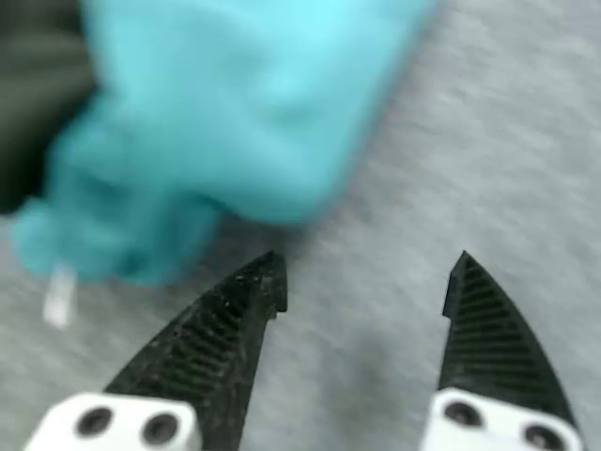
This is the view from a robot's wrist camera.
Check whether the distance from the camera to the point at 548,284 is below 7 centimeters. no
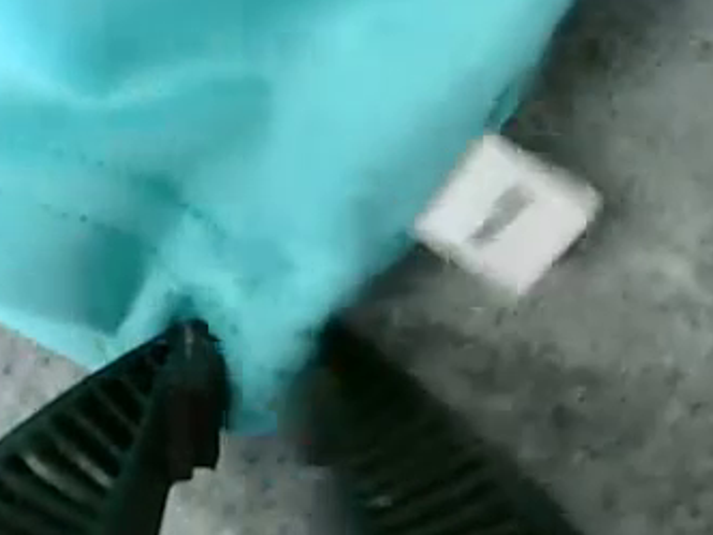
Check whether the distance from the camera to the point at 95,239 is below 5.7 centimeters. no
